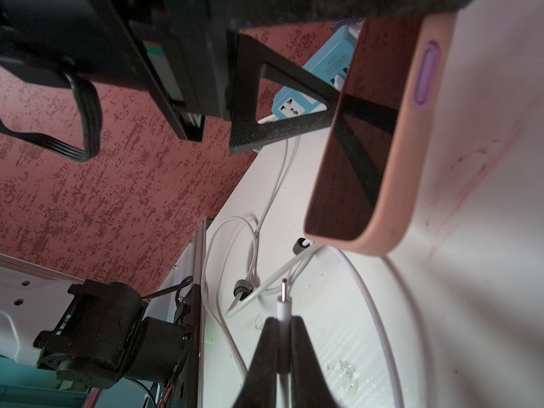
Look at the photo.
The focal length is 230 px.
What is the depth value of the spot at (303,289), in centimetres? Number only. 19.9
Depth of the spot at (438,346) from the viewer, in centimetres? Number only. 10.8
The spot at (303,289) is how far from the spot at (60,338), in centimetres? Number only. 23.6
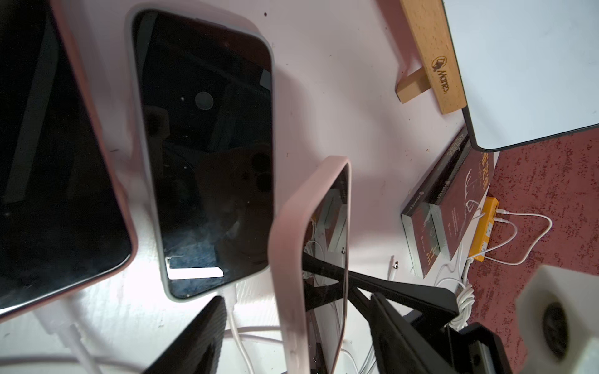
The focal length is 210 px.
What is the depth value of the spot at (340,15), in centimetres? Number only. 16.9
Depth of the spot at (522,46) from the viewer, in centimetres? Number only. 16.9
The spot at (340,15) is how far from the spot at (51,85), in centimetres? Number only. 18.2
